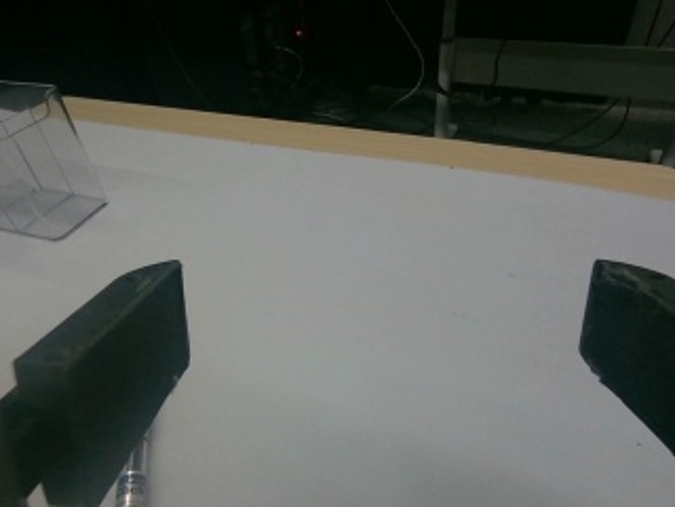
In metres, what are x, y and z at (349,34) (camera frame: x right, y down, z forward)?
(0.042, -0.776, 1.621)

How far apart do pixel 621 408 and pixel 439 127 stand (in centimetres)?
157.8

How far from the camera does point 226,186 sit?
39.7cm

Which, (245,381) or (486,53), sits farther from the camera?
(486,53)

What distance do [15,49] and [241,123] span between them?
2.895ft

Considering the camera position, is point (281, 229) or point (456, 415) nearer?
point (456, 415)

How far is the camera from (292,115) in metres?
1.891

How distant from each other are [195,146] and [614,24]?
5.410 ft

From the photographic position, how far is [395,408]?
22.5 cm

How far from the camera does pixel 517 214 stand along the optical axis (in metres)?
0.337

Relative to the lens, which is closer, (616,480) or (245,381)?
(616,480)

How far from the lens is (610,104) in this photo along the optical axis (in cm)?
184.6

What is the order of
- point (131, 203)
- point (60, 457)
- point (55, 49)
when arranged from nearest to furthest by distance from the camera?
1. point (60, 457)
2. point (131, 203)
3. point (55, 49)

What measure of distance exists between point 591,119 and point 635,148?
260 mm

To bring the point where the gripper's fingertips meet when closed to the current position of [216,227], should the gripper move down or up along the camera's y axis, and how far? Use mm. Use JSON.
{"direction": "up", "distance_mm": 27}

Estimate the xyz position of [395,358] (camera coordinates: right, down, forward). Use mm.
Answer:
(31, 56, 248)

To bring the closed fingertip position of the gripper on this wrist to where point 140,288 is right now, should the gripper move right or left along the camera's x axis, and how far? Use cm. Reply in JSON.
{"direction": "left", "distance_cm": 4.4}

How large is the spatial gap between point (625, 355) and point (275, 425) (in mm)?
176

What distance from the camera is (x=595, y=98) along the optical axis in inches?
71.73

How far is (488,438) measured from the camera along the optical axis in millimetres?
210

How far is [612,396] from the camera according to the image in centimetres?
22.1

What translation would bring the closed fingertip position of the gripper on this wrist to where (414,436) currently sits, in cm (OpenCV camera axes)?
(2.6, 7.9, 10.1)

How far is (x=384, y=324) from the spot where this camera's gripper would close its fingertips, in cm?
15.9

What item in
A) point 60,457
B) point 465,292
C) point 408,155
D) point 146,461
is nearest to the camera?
point 60,457

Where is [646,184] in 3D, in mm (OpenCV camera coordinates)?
(266, -59, 389)

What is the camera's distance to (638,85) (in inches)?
52.85

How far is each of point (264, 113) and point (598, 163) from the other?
1513 mm
